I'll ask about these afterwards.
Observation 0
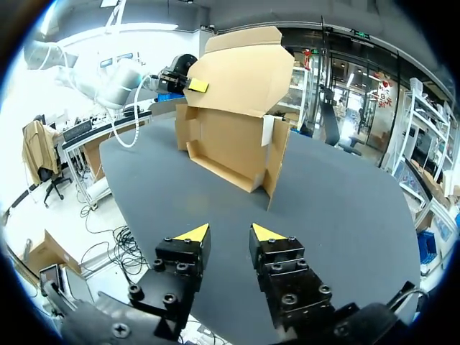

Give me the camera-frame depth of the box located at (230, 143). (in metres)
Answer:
0.320 m.
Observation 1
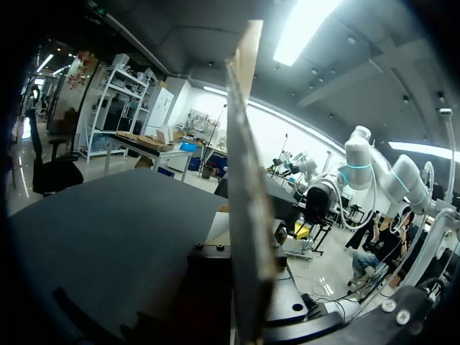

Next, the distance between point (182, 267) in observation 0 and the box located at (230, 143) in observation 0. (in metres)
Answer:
0.280 m.
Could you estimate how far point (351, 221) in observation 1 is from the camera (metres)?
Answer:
3.780 m.
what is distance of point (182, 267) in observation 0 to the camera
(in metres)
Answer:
0.063 m.
